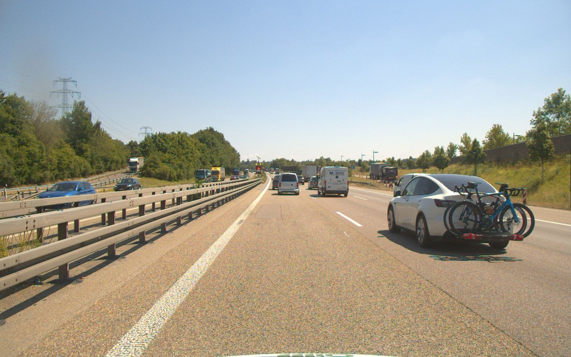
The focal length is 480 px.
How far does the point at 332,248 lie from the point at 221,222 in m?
6.43

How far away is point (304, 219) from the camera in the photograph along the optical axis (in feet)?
57.7

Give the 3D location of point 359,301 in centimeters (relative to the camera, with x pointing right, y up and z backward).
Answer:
(88, -152, -609)

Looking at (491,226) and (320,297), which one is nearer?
(320,297)

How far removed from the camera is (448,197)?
9.81 metres

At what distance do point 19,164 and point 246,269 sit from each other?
7297 cm

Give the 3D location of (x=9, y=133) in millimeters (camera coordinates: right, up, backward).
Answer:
(-44396, 6371, -75811)

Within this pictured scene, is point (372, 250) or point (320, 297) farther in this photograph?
point (372, 250)

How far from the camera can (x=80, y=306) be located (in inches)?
227

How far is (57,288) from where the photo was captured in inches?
257

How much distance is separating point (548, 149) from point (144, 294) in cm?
4286

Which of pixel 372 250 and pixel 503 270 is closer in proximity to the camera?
pixel 503 270

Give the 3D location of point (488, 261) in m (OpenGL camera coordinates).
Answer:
(3.72, -1.54, -9.00)

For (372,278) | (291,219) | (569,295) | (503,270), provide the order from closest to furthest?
(569,295) → (372,278) → (503,270) → (291,219)

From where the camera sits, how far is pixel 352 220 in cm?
1776

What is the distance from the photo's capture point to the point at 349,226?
593 inches

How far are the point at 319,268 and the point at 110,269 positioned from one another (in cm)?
350

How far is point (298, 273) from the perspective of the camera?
25.3 ft

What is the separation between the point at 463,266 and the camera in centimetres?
839

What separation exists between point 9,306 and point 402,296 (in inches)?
190

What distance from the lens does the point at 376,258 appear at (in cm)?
923

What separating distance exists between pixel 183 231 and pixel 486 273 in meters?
8.47

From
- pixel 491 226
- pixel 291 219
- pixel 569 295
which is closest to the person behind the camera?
pixel 569 295
